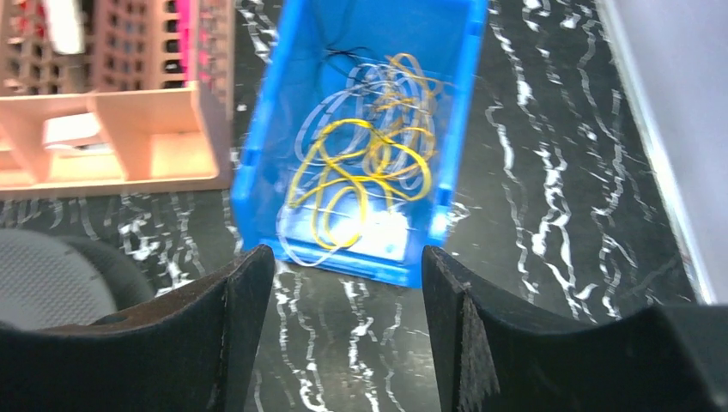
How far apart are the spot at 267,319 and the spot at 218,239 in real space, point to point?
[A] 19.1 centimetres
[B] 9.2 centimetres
[B]
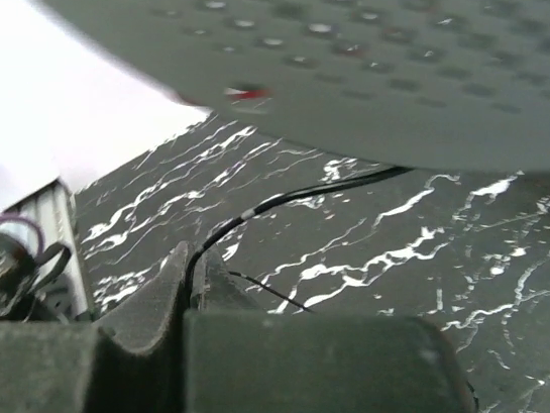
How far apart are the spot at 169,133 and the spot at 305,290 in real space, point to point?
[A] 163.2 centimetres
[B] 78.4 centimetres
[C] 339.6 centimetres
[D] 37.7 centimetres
[D]
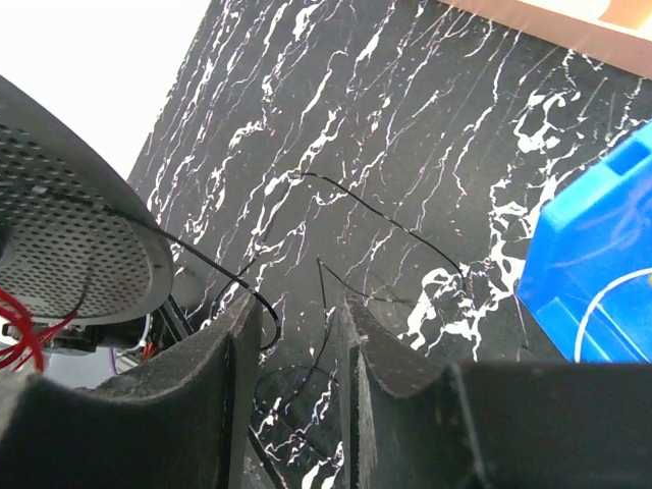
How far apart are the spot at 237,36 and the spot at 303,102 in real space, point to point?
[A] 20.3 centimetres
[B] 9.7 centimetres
[A]
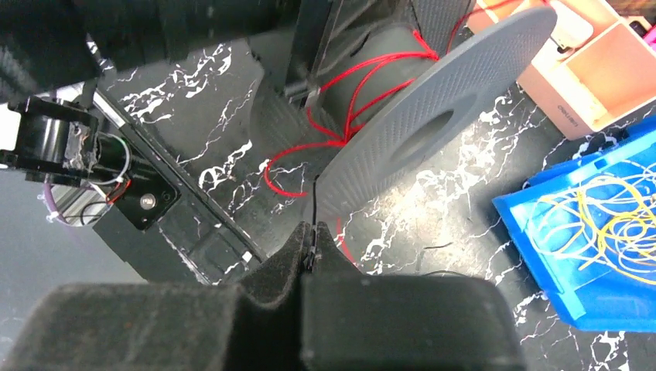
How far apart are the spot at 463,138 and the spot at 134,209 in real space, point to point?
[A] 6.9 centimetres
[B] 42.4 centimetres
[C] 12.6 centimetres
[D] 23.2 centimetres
[B]
